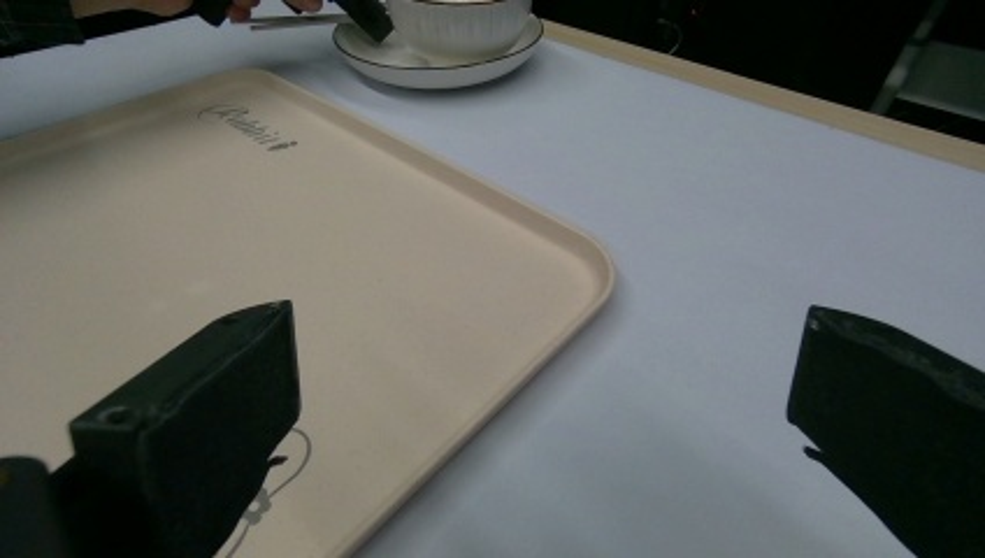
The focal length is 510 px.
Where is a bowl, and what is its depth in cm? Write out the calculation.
Pixel: (456, 29)
Opposite edges: (396, 31), (521, 31)
Size in pixels = 521 - 396 = 125 px
Physical size ≈ 10.0 cm
Distance = focal length · physical size / size in pixels = 510 · 10.0 / 125 = 40.8 cm
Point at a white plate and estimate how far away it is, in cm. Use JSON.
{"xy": [389, 63], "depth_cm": 41.9}
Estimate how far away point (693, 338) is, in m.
0.229
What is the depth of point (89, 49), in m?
0.493
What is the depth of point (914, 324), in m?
0.232
